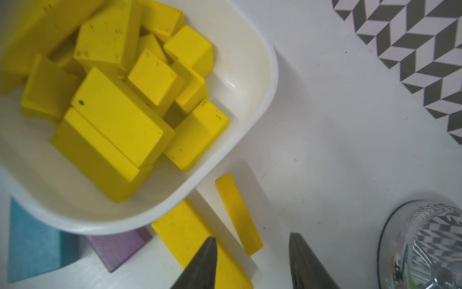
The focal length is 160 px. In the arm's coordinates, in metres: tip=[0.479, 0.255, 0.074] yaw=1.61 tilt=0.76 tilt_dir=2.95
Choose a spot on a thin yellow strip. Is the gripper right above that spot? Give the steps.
Thin yellow strip: pixel (237, 212)
Going straight down, the gripper lands at: (236, 229)
Error right in the image ≈ 0.001 m
Error up in the image ≈ 0.013 m
Image right, in the arm's axes = (cos(yaw), sin(yaw)) = (cos(1.61), sin(1.61)) = (-0.039, 0.999)
Image up, in the arm's axes = (-sin(yaw), cos(yaw)) = (-0.999, -0.039)
Move = error right × image right + error up × image up = 0.001 × (-0.039, 0.999) + 0.013 × (-0.999, -0.039) = (-0.013, 0.000) m
Goal = tip + move = (0.479, 0.255) + (-0.013, 0.000) = (0.466, 0.255) m
Length of the move = √((-0.013)² + 0.000²) = 0.013 m
Lined up (within 0.02 m)? 0.013 < 0.02, so yes
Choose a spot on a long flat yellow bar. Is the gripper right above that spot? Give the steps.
Long flat yellow bar: pixel (184, 230)
Going straight down, the gripper lands at: (236, 229)
Error right in the image ≈ -0.042 m
Error up in the image ≈ 0.000 m
Image right, in the arm's axes = (cos(yaw), sin(yaw)) = (cos(1.61), sin(1.61)) = (-0.039, 0.999)
Image up, in the arm's axes = (-sin(yaw), cos(yaw)) = (-0.999, -0.039)
Move = error right × image right + error up × image up = -0.042 × (-0.039, 0.999) + 0.000 × (-0.999, -0.039) = (0.002, -0.042) m
Goal = tip + move = (0.479, 0.255) + (0.002, -0.042) = (0.481, 0.213) m
Length of the move = √(0.002² + (-0.042)²) = 0.042 m
Lined up (within 0.02 m)? 0.042 ≥ 0.02, so no
